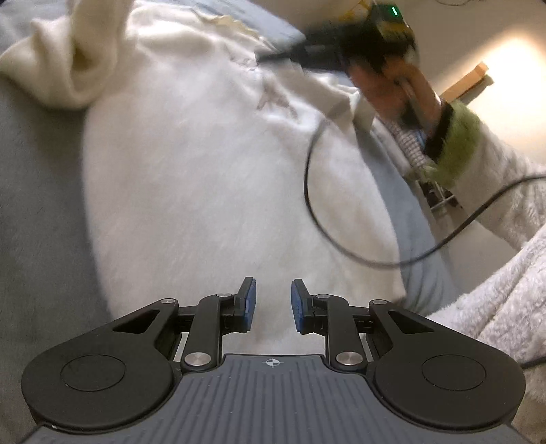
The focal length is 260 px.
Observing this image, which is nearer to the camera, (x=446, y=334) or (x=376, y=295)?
(x=446, y=334)

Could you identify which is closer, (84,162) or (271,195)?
(84,162)

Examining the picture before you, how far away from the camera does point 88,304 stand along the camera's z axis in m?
0.114

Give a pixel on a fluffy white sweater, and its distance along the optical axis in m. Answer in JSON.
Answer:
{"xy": [211, 177], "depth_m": 0.221}

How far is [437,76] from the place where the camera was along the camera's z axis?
1434 mm

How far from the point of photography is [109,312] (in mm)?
122

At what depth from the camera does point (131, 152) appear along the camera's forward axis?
6.88 inches

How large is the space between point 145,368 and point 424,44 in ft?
7.521

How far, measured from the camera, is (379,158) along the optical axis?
1.935ft

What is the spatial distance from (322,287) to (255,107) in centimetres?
24.0

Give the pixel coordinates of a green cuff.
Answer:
(454, 143)

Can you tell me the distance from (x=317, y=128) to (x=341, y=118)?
0.436 ft

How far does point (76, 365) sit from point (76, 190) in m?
0.132

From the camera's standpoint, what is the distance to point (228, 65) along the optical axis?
0.331 meters

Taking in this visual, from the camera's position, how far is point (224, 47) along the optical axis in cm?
34.7

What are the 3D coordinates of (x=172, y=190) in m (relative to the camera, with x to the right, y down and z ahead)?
(-0.077, -0.025, 0.188)

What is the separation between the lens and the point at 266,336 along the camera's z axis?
18.6 centimetres

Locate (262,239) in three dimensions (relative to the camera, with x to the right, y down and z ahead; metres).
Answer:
(-0.009, 0.015, 0.227)

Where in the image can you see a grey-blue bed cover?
[37,211]

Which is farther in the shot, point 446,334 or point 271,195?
point 271,195

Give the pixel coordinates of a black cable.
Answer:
(314, 218)
